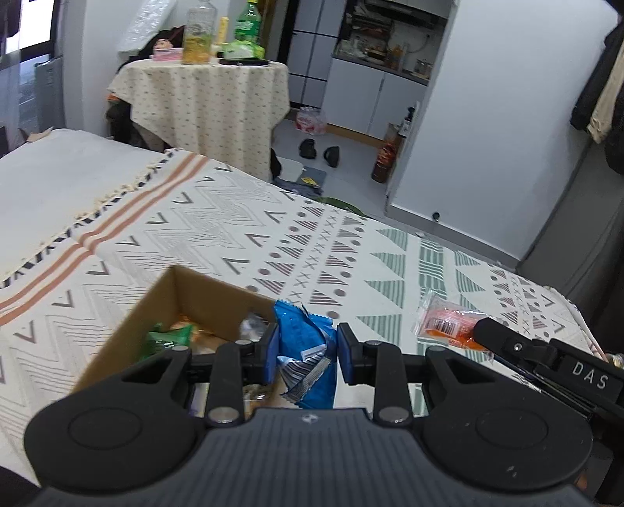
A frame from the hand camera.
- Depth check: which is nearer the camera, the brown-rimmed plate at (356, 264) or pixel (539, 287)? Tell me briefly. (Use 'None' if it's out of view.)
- None
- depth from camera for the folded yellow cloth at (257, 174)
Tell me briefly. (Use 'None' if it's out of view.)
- None
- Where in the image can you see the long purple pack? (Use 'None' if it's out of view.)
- None
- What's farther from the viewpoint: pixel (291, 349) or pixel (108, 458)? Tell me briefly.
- My answer is pixel (291, 349).
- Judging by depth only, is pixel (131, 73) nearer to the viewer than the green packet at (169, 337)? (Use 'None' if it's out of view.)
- no
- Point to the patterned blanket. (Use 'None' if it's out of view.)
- (272, 242)
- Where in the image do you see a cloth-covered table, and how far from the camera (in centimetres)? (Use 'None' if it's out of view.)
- (203, 97), 65.8 cm
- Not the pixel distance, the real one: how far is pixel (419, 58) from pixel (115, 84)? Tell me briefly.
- 271.4 cm
